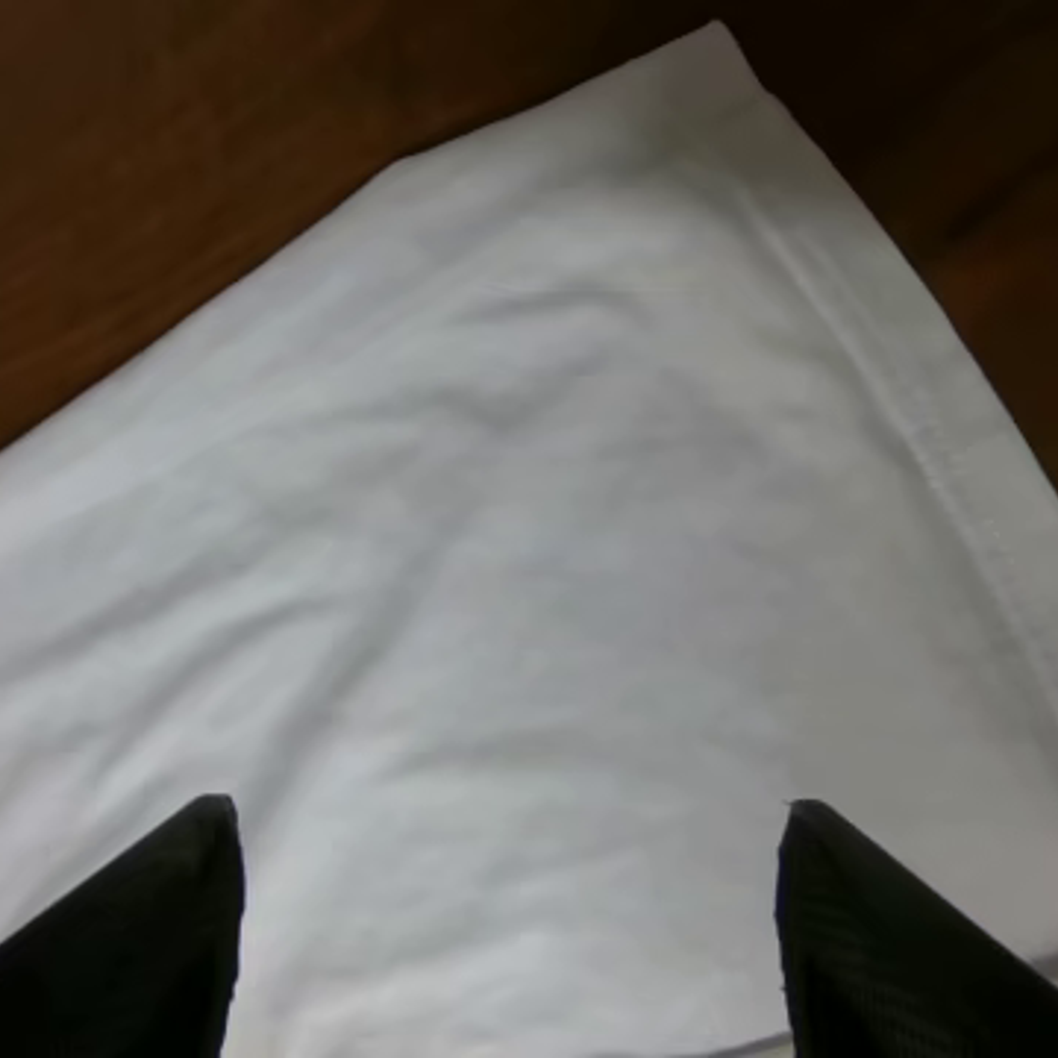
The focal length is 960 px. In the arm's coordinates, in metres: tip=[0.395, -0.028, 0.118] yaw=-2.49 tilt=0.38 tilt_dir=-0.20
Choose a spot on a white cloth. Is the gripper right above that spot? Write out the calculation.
White cloth: pixel (536, 553)
Where the gripper would land: (656, 600)
Offset right in the picture ~ -0.028 m
Offset up in the picture ~ 0.010 m
Picture right, in the arm's axes = (cos(yaw), sin(yaw)) = (cos(-2.49), sin(-2.49)) = (-0.795, -0.606)
Picture up, in the arm's axes = (-sin(yaw), cos(yaw)) = (0.606, -0.795)
Move = offset right * picture right + offset up * picture up = -0.028 * (-0.795, -0.606) + 0.010 * (0.606, -0.795) = (0.028, 0.009) m
New position = tip + move = (0.395, -0.028) + (0.028, 0.009) = (0.423, -0.019) m
Length of the move = sqrt(0.028**2 + 0.009**2) = 0.029 m
Lined up (within 0.02 m)? 0.029 >= 0.02, so no
